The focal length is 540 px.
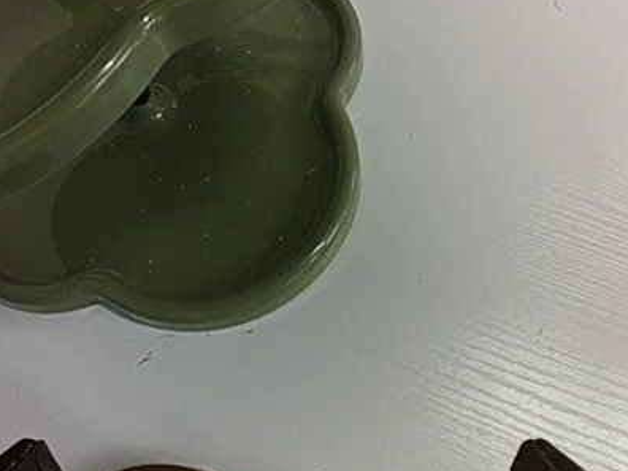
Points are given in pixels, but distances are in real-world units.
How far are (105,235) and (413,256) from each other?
6.30 inches

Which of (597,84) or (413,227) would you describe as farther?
(597,84)

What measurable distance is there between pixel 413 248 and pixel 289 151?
3.27 inches

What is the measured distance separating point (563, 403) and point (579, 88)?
186 mm

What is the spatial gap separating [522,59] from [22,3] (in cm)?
27.7

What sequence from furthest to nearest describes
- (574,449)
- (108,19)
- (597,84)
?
(597,84) → (574,449) → (108,19)

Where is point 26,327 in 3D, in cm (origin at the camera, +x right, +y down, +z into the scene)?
(-15.4, 5.2, 25.8)

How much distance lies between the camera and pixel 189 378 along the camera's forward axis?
0.803ft

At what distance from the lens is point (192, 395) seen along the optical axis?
242mm

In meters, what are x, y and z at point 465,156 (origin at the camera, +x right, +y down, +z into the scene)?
(0.082, -0.042, 0.282)

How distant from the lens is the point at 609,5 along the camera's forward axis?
12.66 inches

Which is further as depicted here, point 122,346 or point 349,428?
point 122,346

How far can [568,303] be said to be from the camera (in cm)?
24.6

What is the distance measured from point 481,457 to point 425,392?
4.0cm

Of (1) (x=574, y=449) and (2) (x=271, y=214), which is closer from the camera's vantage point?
(1) (x=574, y=449)

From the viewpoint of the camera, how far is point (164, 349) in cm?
25.1

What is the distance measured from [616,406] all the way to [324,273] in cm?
16.0

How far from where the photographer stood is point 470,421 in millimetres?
229

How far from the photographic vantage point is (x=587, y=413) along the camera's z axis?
0.225 m

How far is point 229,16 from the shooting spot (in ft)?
0.501

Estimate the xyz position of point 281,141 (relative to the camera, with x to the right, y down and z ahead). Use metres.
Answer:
(-0.017, -0.050, 0.287)

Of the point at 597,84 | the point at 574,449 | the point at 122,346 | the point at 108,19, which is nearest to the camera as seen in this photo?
the point at 108,19

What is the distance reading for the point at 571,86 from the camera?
0.295m
